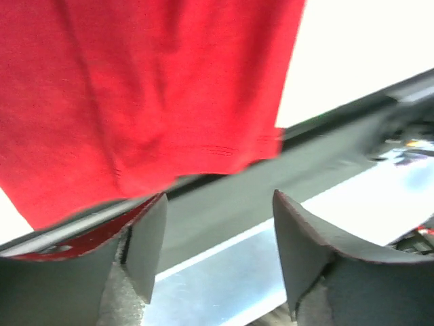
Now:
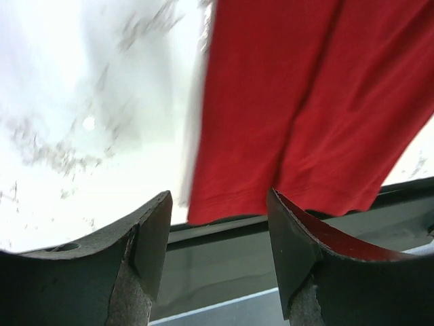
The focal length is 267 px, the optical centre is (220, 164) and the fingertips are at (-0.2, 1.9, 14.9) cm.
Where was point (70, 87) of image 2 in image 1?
out of view
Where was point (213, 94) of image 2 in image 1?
out of view
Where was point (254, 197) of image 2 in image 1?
[100, 182]
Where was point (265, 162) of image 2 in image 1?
[88, 142]
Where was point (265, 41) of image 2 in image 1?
out of view
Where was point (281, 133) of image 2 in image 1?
[87, 104]
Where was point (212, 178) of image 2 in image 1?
[22, 178]
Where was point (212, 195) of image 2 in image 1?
[38, 195]
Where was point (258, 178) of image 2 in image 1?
[90, 161]
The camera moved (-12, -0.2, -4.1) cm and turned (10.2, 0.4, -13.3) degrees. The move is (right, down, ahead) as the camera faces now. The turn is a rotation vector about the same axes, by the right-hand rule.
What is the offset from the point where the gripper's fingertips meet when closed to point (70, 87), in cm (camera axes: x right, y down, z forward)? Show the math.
Same point in image 1: out of view, so can't triangulate
Depth ~ 14.0 cm
Right of the camera = (x - centre x) * depth / focal length = (70 - 220) * 14.0 / 267 = -7.9 cm
Down from the camera = (y - centre y) * depth / focal length = (87 - 164) * 14.0 / 267 = -4.0 cm
Offset = (right, down, depth) - fingertips = (-7.9, -4.0, 14.0) - (-0.2, 1.9, 14.9) = (-7.7, -5.9, -0.9) cm
Between the fingers? no
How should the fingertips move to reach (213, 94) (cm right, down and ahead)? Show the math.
Same point in image 1: out of view, so can't triangulate
Depth ~ 16.6 cm
Right of the camera = (x - centre x) * depth / focal length = (213 - 220) * 16.6 / 267 = -0.4 cm
Down from the camera = (y - centre y) * depth / focal length = (94 - 164) * 16.6 / 267 = -4.4 cm
Offset = (right, down, depth) - fingertips = (-0.4, -4.4, 16.6) - (-0.2, 1.9, 14.9) = (-0.2, -6.3, 1.7) cm
Between the fingers? no
